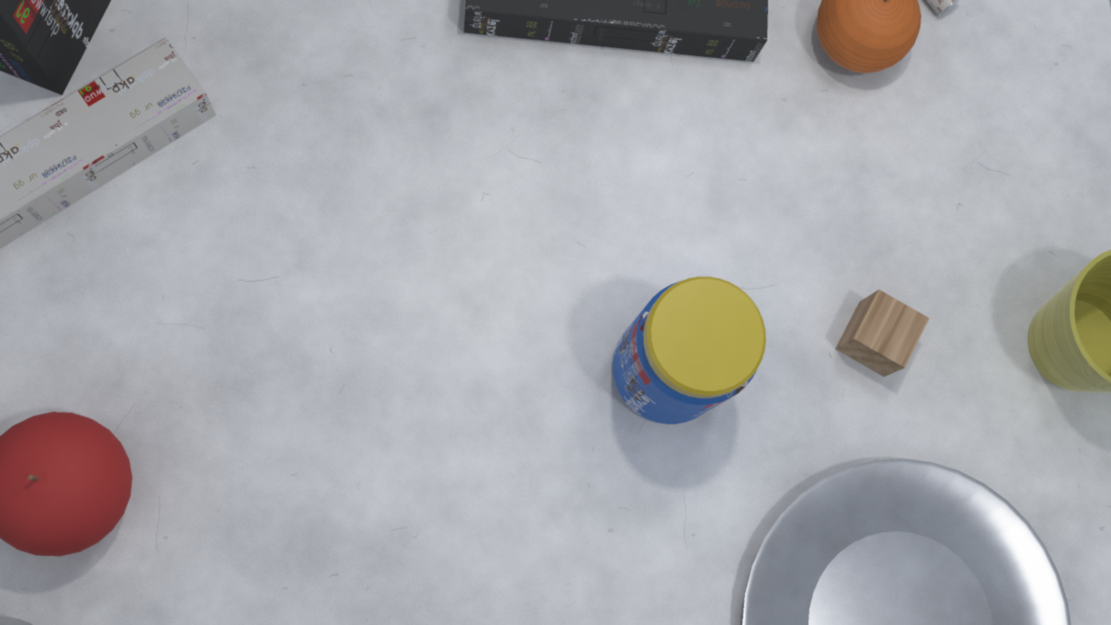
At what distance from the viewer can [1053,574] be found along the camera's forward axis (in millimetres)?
752

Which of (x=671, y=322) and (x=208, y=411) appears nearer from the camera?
(x=671, y=322)

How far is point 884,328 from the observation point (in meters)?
0.754

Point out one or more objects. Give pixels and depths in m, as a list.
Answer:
- cube (882, 333): 0.753 m

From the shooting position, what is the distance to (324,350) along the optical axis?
2.467 feet

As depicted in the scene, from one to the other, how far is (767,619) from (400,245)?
0.318 metres

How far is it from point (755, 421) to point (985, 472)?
5.89 inches

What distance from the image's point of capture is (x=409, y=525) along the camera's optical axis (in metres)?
0.736

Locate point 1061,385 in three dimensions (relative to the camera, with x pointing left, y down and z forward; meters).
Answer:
(-0.321, 0.046, 0.786)

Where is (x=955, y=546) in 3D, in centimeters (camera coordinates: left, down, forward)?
(-24.6, 14.4, 76.1)

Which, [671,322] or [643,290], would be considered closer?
[671,322]

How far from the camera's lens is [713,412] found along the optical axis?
0.768 m

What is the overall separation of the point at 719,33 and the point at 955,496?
324 mm

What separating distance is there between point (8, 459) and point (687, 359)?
1.192ft

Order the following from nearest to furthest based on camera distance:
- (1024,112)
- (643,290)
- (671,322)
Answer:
(671,322) < (643,290) < (1024,112)

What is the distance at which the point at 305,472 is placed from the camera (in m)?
0.736

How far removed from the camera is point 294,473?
0.735 meters

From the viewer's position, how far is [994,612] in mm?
755
